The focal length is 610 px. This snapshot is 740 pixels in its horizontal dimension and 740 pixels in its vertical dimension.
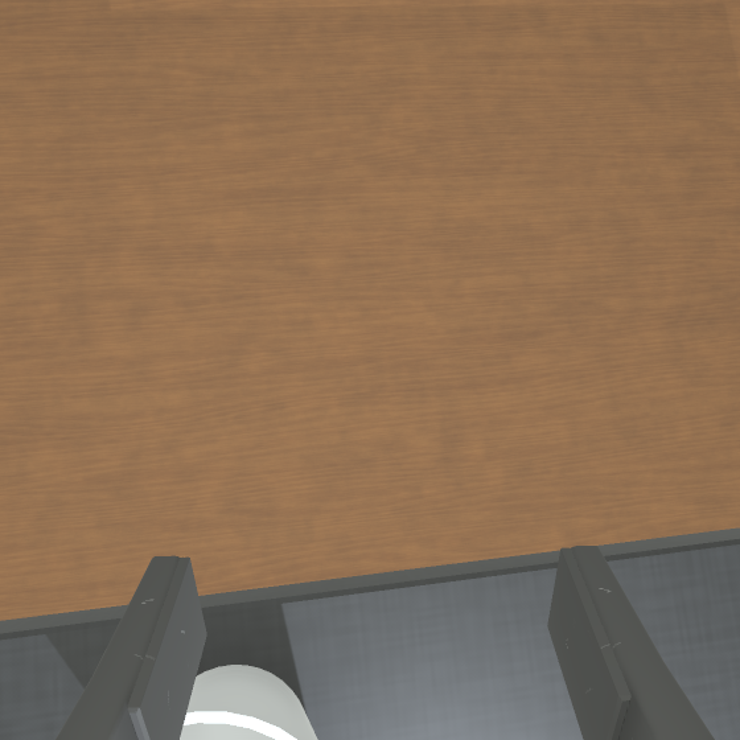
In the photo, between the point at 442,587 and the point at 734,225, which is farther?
the point at 734,225

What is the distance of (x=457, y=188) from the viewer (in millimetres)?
1151

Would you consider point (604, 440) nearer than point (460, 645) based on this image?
No

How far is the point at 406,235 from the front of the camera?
1.126 m

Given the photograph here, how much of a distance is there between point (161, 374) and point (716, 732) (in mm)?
942

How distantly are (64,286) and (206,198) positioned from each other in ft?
0.948

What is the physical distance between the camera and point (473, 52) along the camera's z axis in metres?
1.196

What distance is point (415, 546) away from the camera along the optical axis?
104.6 centimetres

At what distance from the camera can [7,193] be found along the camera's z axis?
3.470 ft

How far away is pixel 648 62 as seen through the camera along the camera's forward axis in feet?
4.054

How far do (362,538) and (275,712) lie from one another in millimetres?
875

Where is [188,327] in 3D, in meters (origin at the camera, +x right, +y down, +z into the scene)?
(-0.317, -0.075, 1.058)

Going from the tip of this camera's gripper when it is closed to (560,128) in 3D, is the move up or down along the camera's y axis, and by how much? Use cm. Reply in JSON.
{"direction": "up", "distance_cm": 51.9}

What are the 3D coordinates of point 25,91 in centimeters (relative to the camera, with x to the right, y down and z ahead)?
(-61.7, -49.9, 108.7)

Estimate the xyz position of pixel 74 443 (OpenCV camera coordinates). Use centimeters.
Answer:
(-49.2, 12.2, 101.0)

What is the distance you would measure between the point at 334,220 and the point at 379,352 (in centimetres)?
25.9

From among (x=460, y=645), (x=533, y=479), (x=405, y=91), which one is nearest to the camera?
(x=460, y=645)

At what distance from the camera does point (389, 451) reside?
1.064 m

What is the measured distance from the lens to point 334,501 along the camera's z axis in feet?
3.418

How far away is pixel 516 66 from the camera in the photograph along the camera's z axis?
120.2cm

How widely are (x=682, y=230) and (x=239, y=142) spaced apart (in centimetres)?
86.8

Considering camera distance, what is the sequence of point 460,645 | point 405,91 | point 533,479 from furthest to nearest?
point 405,91
point 533,479
point 460,645

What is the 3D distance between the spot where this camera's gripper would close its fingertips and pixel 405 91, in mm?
1198

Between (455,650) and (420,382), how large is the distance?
84.1 cm

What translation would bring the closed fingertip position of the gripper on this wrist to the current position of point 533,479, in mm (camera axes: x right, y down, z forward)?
(291, 150, 963)

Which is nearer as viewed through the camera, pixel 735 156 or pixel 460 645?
pixel 460 645
